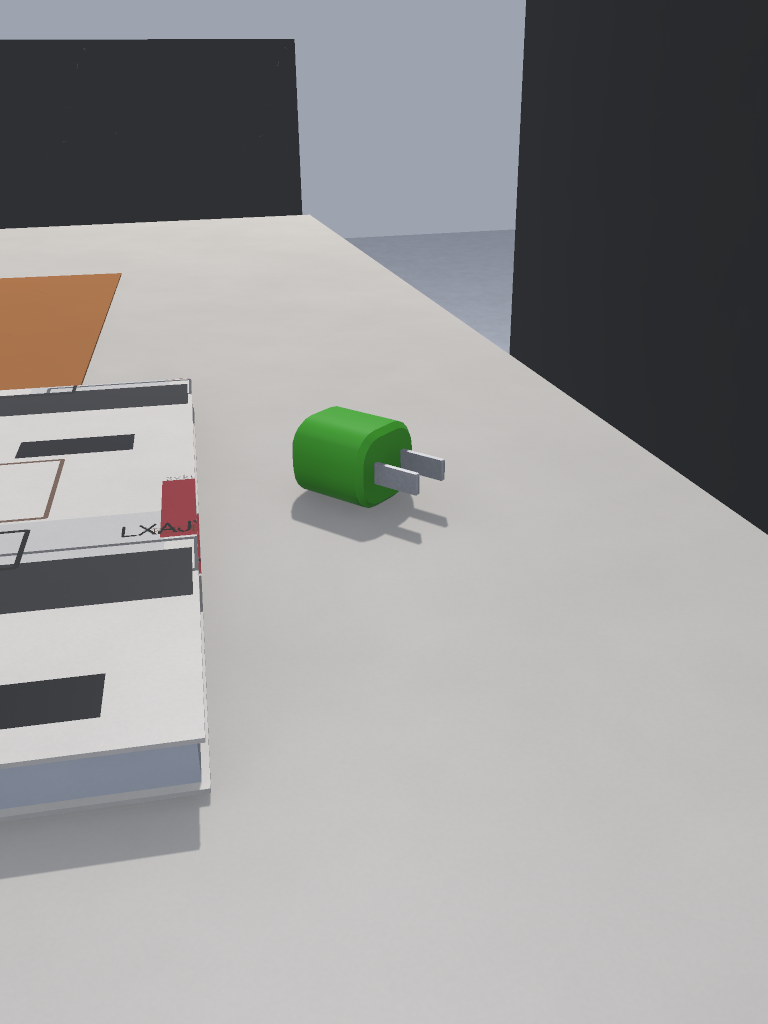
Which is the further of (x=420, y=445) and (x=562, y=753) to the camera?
(x=420, y=445)

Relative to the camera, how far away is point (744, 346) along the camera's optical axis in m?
0.584

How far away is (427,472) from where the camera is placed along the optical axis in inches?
10.81

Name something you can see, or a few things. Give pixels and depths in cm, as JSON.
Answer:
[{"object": "plug", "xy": [359, 457], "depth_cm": 26.4}]

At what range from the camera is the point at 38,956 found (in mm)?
138

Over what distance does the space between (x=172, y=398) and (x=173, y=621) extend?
0.150 meters

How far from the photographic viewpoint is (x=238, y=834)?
15.9 cm

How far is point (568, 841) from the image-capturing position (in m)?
0.157

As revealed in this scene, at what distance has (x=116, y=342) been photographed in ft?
1.473

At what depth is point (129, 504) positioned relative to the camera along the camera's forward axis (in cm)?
24.9

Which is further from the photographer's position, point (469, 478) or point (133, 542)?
point (469, 478)

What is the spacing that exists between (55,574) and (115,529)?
0.080 feet

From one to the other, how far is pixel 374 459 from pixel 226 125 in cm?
72.5

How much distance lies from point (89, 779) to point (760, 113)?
0.540 meters

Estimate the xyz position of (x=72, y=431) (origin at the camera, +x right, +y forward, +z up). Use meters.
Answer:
(-0.098, 0.300, 0.025)

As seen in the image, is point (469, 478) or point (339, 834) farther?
point (469, 478)

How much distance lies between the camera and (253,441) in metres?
0.327

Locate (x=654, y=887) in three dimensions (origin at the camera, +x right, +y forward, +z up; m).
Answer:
(0.042, 0.148, -0.058)
